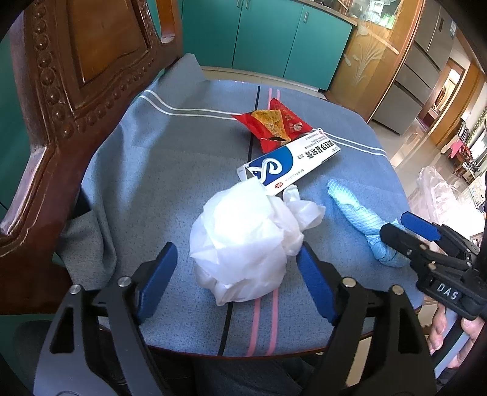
Edge to edge, the crumpled white plastic bag spans 5.9 cm.
From the viewpoint of this photo, the crumpled white plastic bag is 9.1 cm away.
The depth of the red snack wrapper is 21.7 cm.
